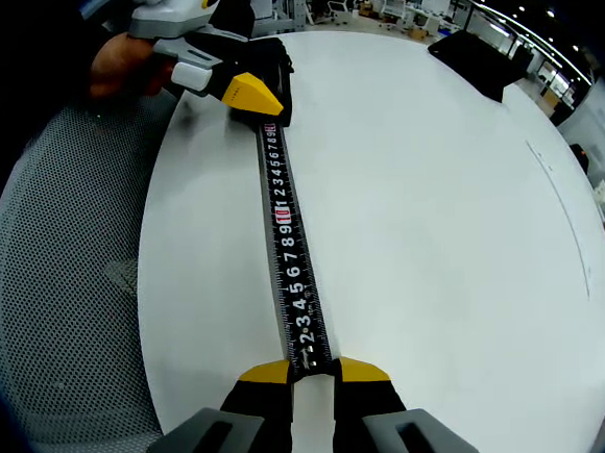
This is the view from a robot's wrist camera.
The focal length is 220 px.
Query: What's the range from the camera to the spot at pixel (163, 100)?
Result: 25.9 centimetres
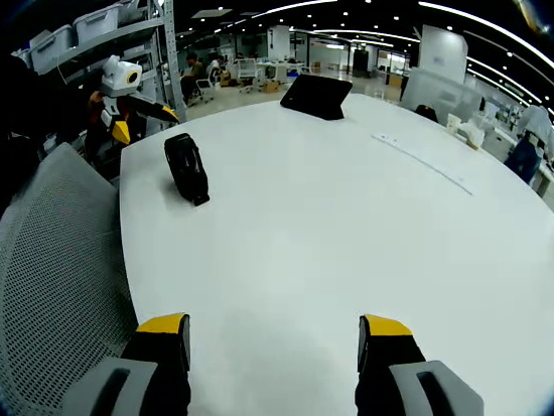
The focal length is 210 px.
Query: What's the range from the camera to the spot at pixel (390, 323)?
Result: 8.1 centimetres
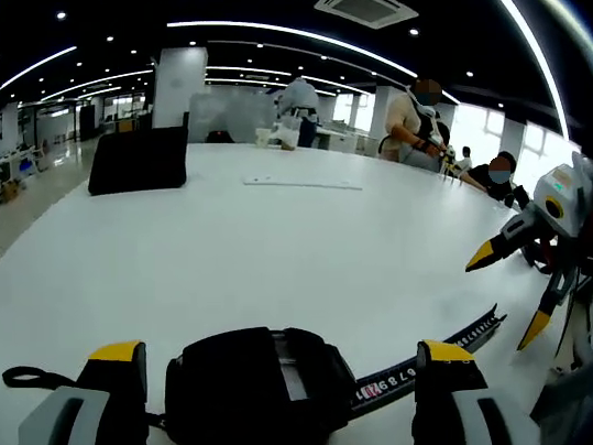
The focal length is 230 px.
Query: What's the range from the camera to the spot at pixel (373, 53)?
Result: 341.3 centimetres
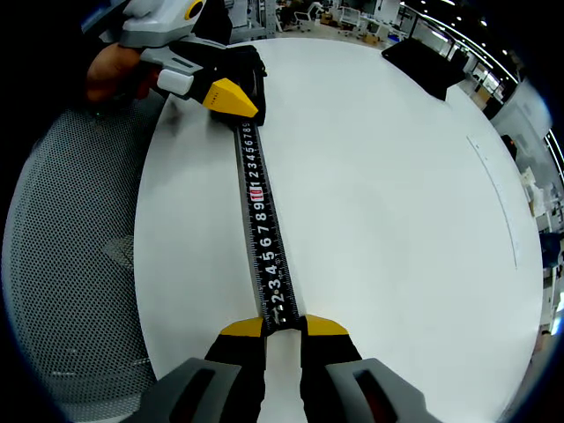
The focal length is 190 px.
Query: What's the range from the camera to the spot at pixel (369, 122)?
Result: 19.0 centimetres
